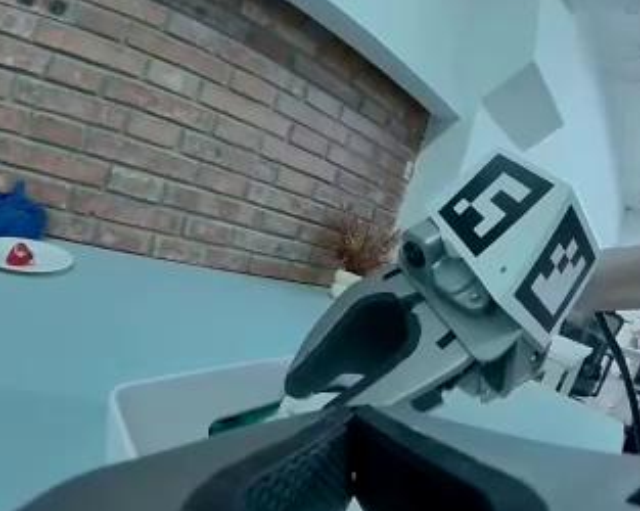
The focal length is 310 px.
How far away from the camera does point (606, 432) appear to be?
361mm

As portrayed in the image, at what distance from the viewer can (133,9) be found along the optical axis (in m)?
0.50

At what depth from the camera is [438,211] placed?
6.87 inches

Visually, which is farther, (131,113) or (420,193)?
(420,193)

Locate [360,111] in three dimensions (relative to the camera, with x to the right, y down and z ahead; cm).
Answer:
(11.8, -43.4, 87.0)

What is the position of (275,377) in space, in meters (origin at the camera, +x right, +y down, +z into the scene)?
(-0.039, 0.103, 0.252)

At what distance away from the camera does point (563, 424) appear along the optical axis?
0.37m

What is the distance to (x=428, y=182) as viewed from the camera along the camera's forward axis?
0.99 m

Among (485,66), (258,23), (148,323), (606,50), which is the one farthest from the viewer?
(606,50)

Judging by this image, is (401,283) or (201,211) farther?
(201,211)

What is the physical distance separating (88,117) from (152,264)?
1.077 ft

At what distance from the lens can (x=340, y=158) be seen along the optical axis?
87.3 cm

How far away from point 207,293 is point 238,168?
32.2cm

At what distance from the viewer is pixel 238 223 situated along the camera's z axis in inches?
29.80

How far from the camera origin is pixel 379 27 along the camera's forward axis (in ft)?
2.20

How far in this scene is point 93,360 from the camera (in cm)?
24.8

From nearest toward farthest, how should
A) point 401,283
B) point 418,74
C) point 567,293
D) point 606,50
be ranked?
point 567,293
point 401,283
point 418,74
point 606,50

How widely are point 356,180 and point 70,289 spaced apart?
773 mm

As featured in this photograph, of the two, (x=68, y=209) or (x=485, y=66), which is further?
(x=485, y=66)

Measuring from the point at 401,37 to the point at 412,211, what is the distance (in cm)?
55.2

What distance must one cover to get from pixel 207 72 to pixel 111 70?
0.20 m

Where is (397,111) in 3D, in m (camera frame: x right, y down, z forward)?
(0.252, -0.481, 0.948)

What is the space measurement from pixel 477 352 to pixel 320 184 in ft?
2.52
